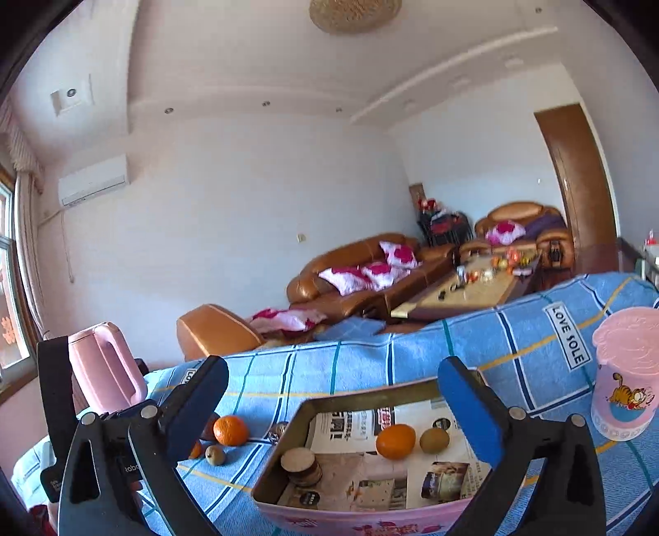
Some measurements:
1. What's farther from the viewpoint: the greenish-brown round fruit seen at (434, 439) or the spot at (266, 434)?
spot at (266, 434)
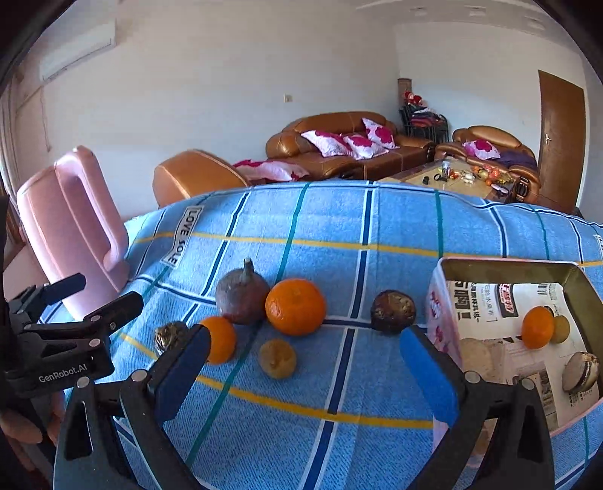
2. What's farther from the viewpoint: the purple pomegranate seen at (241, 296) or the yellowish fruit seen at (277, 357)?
purple pomegranate
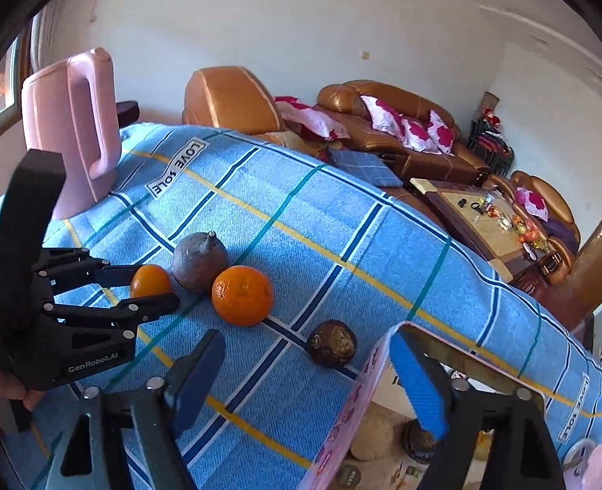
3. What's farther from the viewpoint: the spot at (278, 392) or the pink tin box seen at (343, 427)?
spot at (278, 392)
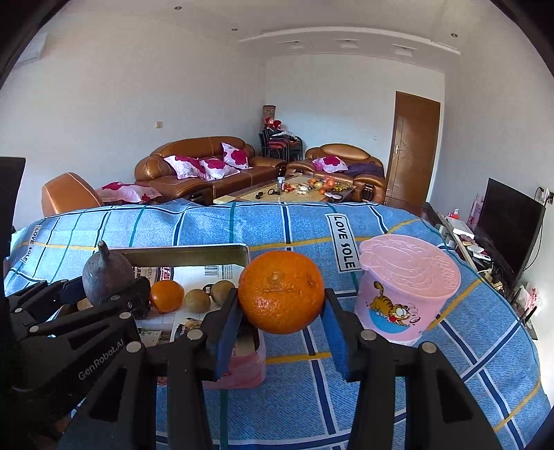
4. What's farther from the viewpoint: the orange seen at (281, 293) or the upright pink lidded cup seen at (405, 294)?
upright pink lidded cup
